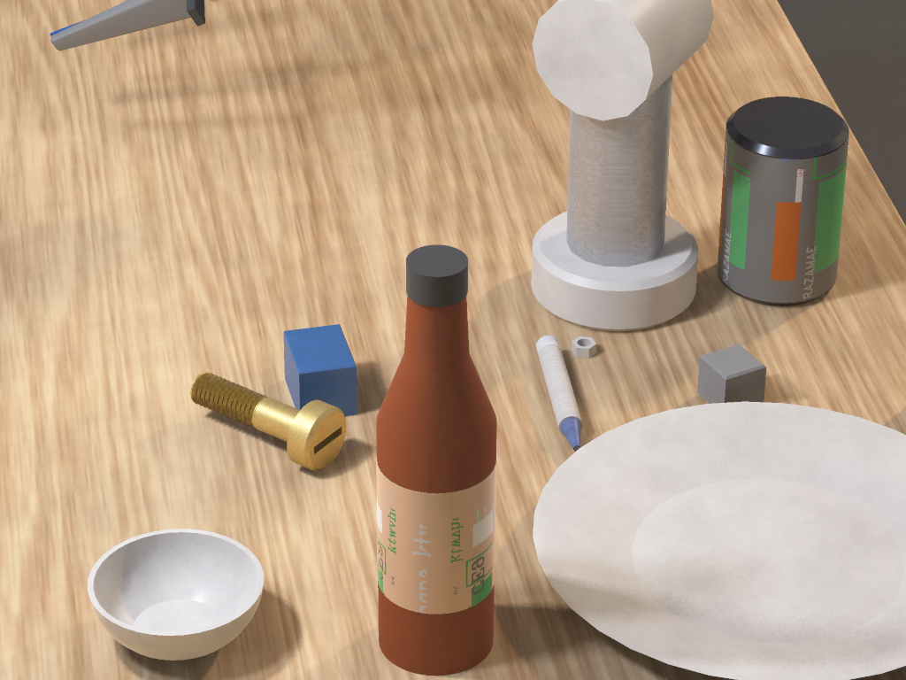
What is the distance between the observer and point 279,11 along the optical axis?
2206 mm

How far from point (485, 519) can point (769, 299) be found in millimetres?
396

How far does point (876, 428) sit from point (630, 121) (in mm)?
232

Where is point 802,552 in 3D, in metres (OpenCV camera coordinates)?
(0.189, 0.115, 1.653)

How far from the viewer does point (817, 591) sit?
1.624m

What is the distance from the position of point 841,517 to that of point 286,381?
0.341 meters

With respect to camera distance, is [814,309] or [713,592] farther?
[814,309]

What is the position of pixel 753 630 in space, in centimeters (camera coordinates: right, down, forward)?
(15.7, 15.2, 159.5)

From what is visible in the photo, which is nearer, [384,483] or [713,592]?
[384,483]

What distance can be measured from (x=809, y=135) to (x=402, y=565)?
442mm

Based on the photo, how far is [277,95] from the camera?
6.886ft

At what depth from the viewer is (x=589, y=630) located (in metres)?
1.601

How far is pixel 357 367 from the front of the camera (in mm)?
1812

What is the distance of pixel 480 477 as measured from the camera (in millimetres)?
1514

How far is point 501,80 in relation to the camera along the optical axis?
2119mm

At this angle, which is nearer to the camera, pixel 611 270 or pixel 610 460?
pixel 610 460

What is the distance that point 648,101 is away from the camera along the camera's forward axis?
1786 mm

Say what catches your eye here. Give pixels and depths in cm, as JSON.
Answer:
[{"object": "plate", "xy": [737, 540], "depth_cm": 166.2}, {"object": "nut", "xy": [584, 347], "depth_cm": 181.9}]
